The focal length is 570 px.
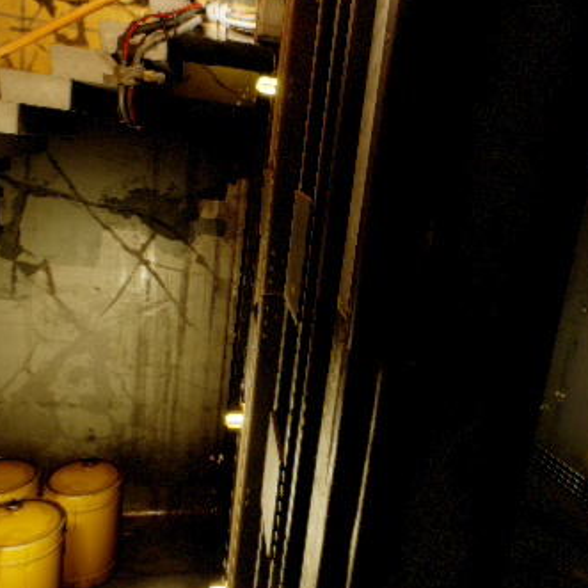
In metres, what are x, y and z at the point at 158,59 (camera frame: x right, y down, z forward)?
(-1.06, -1.90, 4.67)

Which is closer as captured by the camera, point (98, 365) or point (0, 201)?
point (0, 201)

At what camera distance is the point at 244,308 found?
6759 millimetres

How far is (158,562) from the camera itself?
23.3ft

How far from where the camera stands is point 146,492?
7853mm

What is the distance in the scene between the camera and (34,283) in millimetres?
6988

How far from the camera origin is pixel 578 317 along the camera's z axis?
6862 mm

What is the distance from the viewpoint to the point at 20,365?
723 centimetres

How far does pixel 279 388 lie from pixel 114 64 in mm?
3295

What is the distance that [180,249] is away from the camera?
707cm

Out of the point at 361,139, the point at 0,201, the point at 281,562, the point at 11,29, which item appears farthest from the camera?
the point at 0,201

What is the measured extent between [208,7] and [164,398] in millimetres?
4801

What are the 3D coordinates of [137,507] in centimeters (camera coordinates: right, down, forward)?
(-198, 276, 781)

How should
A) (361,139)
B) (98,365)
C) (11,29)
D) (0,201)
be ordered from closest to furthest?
(361,139) → (11,29) → (0,201) → (98,365)

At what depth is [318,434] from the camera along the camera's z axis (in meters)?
2.06

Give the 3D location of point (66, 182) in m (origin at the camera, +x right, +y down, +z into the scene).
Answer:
(-2.52, -1.28, 6.72)

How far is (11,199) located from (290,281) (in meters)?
5.40

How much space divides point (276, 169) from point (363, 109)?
1979mm

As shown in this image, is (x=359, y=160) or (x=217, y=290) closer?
(x=359, y=160)

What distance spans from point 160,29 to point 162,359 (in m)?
4.11

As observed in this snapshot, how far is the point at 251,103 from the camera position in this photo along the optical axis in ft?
22.0

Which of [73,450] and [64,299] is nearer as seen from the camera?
[64,299]

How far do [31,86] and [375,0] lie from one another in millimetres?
3782
